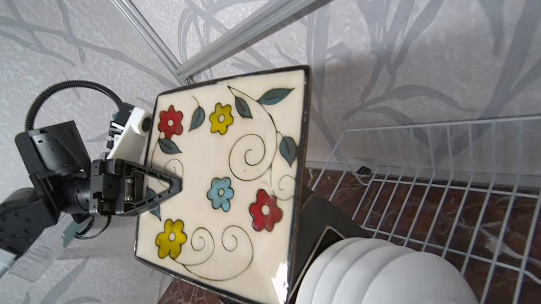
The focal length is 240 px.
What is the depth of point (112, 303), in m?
0.763
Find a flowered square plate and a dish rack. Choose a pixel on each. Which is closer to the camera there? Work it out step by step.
Flowered square plate: pixel (228, 135), depth ≈ 26.6 cm
Dish rack: pixel (466, 190), depth ≈ 41.1 cm
Depths: 26.6 < 41.1
Closer to the camera: flowered square plate
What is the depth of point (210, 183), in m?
0.273
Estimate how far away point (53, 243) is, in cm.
56.5
